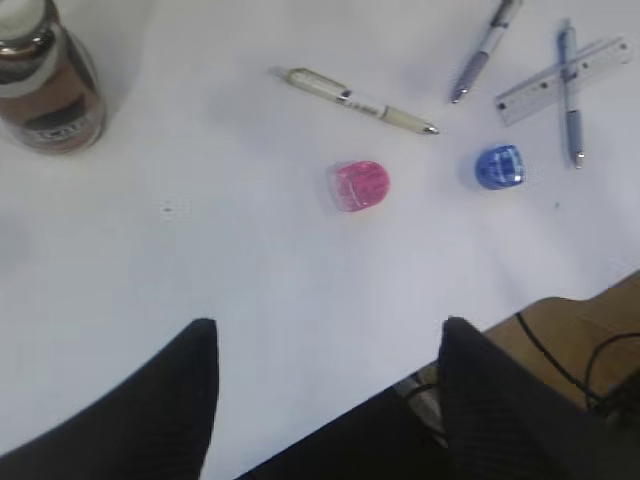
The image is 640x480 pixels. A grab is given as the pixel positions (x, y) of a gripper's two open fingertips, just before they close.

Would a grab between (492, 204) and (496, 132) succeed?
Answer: Yes

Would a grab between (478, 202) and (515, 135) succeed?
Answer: Yes

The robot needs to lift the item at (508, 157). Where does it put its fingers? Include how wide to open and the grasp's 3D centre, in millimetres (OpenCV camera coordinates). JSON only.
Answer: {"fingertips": [[487, 138], [505, 200]], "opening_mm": 58, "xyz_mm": [156, -48, 440]}

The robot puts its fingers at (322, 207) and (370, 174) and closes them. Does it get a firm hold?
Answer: No

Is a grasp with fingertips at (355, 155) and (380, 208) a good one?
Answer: Yes

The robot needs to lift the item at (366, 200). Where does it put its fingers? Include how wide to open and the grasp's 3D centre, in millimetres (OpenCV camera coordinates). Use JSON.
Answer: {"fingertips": [[347, 151], [374, 218]], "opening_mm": 58, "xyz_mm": [32, -30, 395]}

